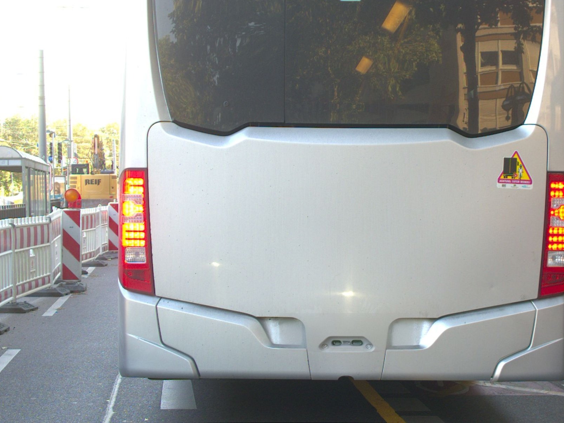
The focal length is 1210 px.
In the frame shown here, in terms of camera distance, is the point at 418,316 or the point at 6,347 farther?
the point at 6,347

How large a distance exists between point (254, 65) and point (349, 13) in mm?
583

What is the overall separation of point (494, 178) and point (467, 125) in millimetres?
318

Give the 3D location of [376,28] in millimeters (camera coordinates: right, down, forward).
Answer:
(508, -970, 6457)

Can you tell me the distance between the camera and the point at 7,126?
1556 inches

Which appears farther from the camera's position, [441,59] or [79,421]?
[79,421]

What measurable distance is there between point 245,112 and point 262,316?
3.58ft

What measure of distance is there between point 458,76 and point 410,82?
25 centimetres

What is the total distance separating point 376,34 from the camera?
21.1ft

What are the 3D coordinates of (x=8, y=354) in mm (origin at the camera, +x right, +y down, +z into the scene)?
(-2468, 1280, 10902)

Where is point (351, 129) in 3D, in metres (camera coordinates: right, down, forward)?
(0.37, -0.44, 6.44)

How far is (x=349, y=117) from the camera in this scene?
6.46 meters

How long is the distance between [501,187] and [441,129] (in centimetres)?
44

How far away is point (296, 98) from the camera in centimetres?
642

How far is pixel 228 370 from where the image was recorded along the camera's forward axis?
6484mm

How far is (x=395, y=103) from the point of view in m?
6.52

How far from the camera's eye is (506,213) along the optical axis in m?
6.48

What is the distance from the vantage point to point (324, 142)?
6.45m

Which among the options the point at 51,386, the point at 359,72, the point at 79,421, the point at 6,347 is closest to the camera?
the point at 359,72

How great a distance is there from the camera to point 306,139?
21.2 feet

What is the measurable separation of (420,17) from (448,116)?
0.55 m

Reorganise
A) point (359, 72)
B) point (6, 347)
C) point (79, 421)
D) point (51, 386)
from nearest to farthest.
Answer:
point (359, 72)
point (79, 421)
point (51, 386)
point (6, 347)

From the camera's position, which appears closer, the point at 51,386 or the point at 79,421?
the point at 79,421
